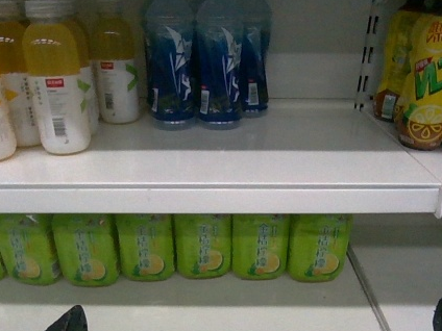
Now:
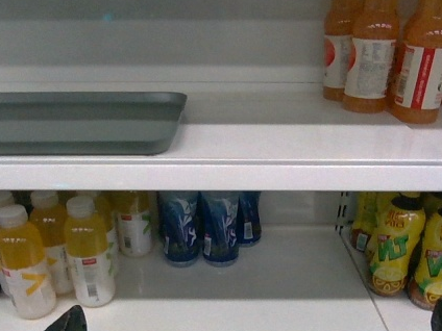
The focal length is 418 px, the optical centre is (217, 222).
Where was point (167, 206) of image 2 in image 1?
[155, 43]
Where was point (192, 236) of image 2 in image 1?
[186, 88]
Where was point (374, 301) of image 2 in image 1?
[410, 152]
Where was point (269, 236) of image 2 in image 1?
[278, 111]
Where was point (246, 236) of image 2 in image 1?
[251, 101]
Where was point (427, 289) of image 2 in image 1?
out of view
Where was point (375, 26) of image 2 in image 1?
out of view
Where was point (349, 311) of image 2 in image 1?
[380, 159]
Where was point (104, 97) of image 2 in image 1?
out of view
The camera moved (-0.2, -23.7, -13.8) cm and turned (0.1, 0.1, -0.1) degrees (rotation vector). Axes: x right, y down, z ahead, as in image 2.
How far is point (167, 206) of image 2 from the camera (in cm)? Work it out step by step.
In image 1: (155, 43)
Lens distortion: small
Corrected for the turn = (155, 43) rotated by (-0.1, -0.1, 0.1) degrees = (155, 44)
Parallax in y = 44 - 206 = -162 px
Pixels from centre = 44 - 222 = -178 px
Depth = (focal length * move down - pixels from centre * move ahead) / parallax = (418 * (-23.7) - (-178) * (-13.8)) / (-162) = (-9906.6 - 2456.4) / (-162) = -12363 / (-162) = 76.3 cm
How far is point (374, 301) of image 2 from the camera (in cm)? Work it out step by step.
In image 1: (410, 152)
Lens distortion: small
Corrected for the turn = (410, 152) rotated by (-0.1, -0.1, 0.1) degrees = (409, 153)
Parallax in y = 153 - 301 = -148 px
Pixels from centre = 153 - 222 = -69 px
Depth = (focal length * move down - pixels from centre * move ahead) / parallax = (418 * (-23.7) - (-69) * (-13.8)) / (-148) = (-9906.6 - 952.2) / (-148) = -10858.8 / (-148) = 73.4 cm
